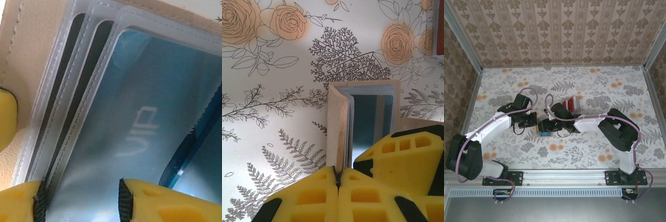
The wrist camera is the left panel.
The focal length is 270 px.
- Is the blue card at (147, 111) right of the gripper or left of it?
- right
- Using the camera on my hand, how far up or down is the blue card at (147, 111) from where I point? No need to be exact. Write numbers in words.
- up by one inch
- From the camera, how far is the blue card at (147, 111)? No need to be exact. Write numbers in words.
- three inches
